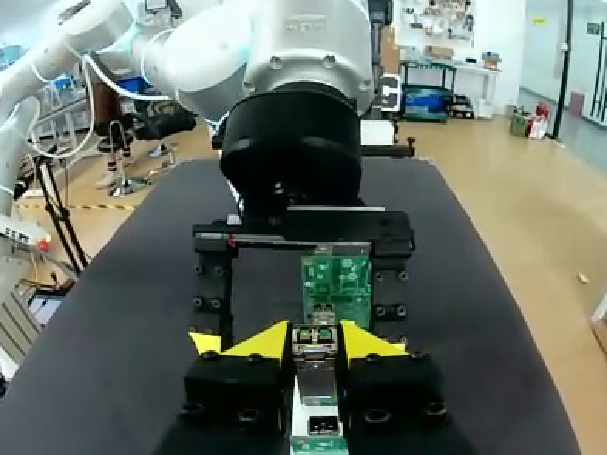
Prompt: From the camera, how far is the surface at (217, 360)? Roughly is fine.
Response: ~85 millimetres

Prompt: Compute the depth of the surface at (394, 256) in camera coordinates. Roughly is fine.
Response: ~185 millimetres

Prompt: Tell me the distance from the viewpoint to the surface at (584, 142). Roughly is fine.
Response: ~2678 millimetres

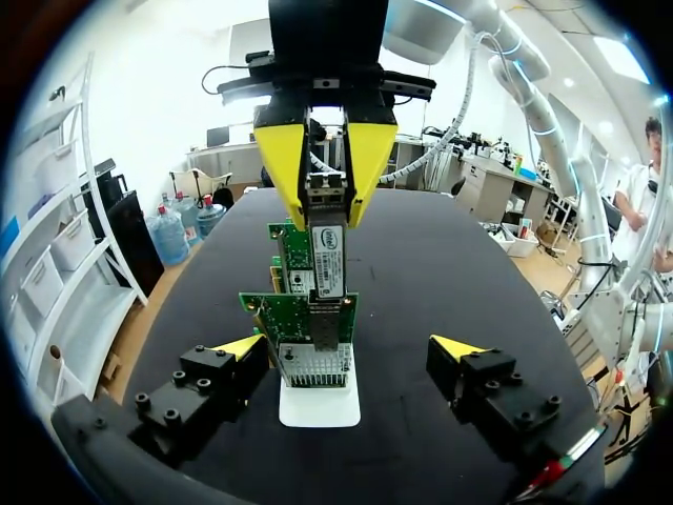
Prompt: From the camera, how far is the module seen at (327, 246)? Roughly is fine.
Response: ~99 millimetres

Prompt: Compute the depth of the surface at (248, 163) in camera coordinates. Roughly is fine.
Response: ~2751 millimetres

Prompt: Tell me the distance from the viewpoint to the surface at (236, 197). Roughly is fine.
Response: ~2542 millimetres

